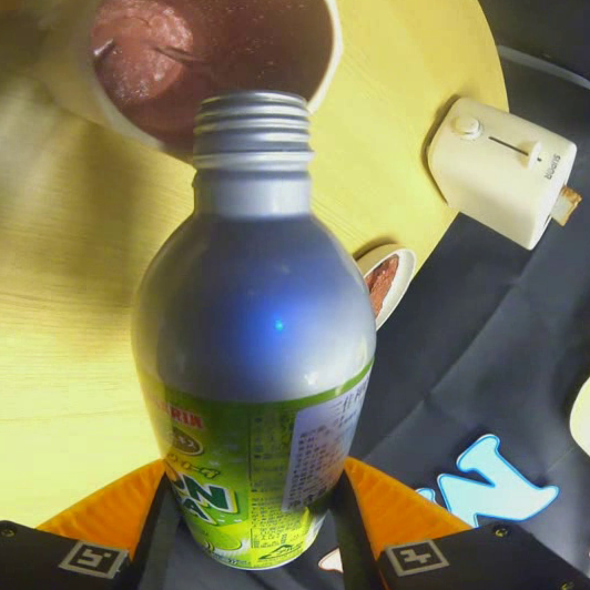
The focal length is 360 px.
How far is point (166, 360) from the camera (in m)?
0.077
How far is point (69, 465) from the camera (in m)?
0.333
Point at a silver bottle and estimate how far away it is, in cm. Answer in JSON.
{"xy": [253, 315], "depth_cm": 7.0}
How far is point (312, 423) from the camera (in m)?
0.081
